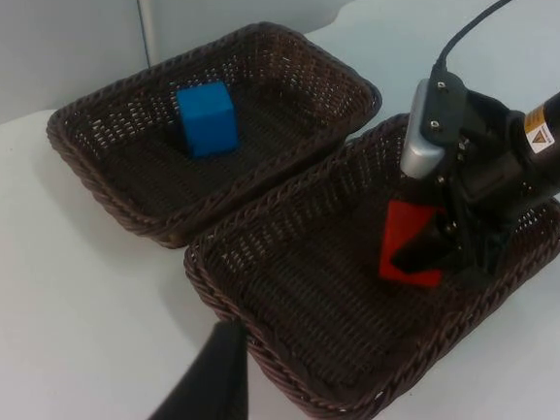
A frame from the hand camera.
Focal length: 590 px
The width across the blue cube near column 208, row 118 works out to 0.051 metres.
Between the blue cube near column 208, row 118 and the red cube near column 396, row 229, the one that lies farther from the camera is the blue cube.
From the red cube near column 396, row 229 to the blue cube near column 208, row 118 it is 0.208 metres.
